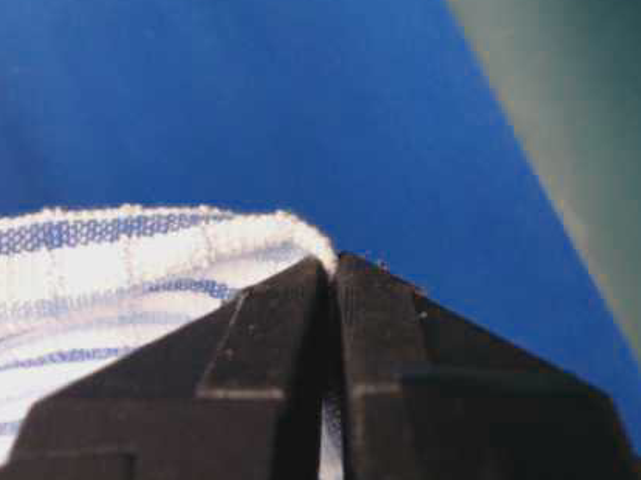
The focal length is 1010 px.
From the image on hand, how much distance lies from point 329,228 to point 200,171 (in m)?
0.049

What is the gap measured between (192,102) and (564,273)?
0.144m

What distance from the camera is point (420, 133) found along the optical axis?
1.203 ft

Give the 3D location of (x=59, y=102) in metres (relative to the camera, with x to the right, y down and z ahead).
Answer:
(-0.091, -0.048, 0.351)

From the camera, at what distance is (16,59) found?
0.357m

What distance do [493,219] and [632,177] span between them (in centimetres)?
5.7

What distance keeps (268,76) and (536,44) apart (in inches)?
4.10

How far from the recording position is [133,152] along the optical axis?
0.348m

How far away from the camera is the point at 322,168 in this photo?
0.355m

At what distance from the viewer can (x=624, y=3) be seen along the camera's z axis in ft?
1.288

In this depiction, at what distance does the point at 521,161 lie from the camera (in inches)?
14.48

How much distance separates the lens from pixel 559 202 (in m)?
0.363

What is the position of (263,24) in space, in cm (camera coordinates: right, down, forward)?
(-2.1, -8.1, 37.7)

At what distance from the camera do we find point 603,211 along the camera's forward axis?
1.188 ft

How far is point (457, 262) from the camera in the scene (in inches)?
13.70

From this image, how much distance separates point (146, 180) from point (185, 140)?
0.068 ft

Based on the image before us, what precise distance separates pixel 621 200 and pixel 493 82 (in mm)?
65

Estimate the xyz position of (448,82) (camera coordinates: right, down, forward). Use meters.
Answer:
(0.048, -0.059, 0.377)
